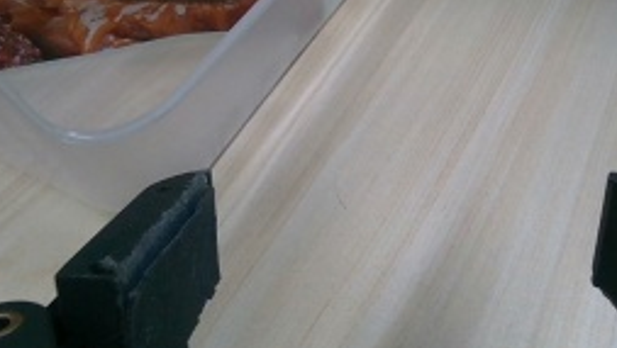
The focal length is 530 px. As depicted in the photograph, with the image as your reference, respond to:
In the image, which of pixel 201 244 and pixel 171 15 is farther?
pixel 171 15

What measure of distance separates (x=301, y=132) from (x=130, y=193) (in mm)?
64

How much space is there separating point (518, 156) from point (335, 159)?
6.6cm

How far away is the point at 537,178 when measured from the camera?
17.9 cm

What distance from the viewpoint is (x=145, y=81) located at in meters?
0.206

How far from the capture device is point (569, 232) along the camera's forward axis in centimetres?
16.8

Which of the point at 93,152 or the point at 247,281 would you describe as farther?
the point at 247,281

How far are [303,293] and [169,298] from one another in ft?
0.293

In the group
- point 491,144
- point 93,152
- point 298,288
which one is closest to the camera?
point 93,152

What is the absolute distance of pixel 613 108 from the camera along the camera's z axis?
196 millimetres

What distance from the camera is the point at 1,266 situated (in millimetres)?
169

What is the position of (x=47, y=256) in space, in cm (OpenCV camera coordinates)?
(-7.9, 2.5, 17.1)

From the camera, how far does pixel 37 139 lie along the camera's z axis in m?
0.136

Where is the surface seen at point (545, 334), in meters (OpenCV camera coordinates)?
(0.070, 0.048, 0.150)

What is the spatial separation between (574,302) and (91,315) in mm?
141

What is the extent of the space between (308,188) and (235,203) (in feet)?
0.081

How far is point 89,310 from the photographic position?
6.4cm

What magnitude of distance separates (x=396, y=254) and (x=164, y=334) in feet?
0.341

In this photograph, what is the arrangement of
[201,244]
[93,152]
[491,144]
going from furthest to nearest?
[491,144] > [93,152] > [201,244]

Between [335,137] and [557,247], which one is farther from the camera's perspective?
[335,137]

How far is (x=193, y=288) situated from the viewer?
8.3 centimetres

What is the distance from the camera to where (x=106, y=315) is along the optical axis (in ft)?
0.211

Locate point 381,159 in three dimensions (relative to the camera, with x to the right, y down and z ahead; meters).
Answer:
(0.026, -0.005, 0.187)
